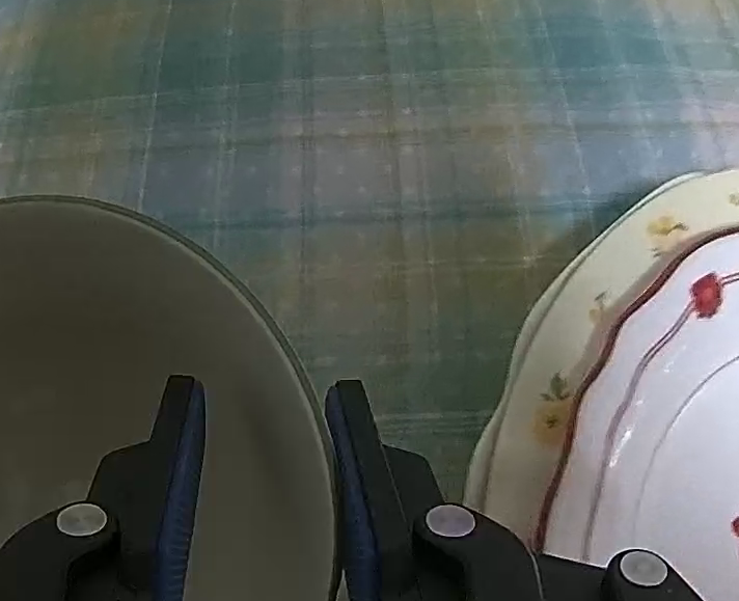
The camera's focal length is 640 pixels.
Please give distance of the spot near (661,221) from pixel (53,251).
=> 6.3 inches
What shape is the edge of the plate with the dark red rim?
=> Its edge is roughly round with gentle waves.
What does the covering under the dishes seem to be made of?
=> Woven fabric
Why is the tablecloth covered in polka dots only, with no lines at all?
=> It actually has a plaid pattern with crossing lines.
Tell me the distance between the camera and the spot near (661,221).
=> 6.7 inches
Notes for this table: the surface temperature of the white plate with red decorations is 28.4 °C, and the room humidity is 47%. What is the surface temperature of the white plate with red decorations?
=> The surface temperature of that plate is 28.4 °C.
